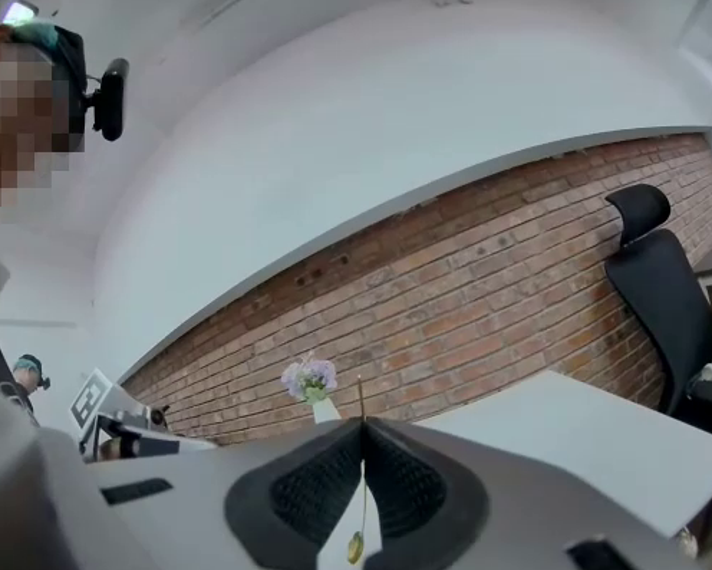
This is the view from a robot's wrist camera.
Q1. whether the spot at (500, 299) is farther from the viewer than the spot at (263, 325)
(yes/no)
A1. No

Q2. Between the spot at (419, 249) and the spot at (213, 201), which is nearer the lens?
A2. The spot at (419, 249)

Q3. In three-dimensional space, how far apart are the spot at (500, 299) and the spot at (320, 412)?
A3. 657 millimeters

